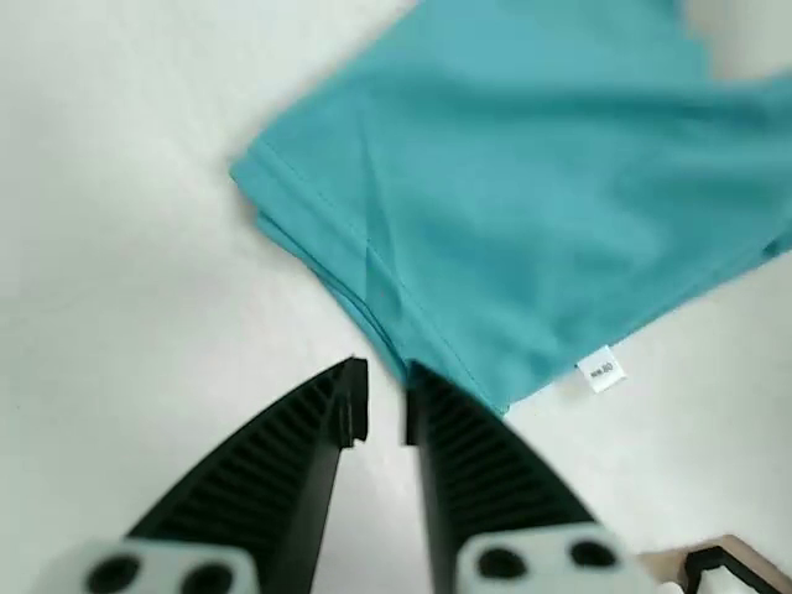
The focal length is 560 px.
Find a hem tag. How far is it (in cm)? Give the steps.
Position in the image: (603, 369)
Edge pixels: (591, 354), (611, 385)
Size in pixels = sqrt((611 - 591)**2 + (385 - 354)**2) = 37 px
Physical size ~ 1.5 cm
Depth = focal length * physical size / size in pixels = 560 * 1.5 / 37 = 22.7 cm
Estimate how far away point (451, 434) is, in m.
0.105
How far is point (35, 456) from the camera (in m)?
0.273
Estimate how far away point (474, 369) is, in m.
0.232
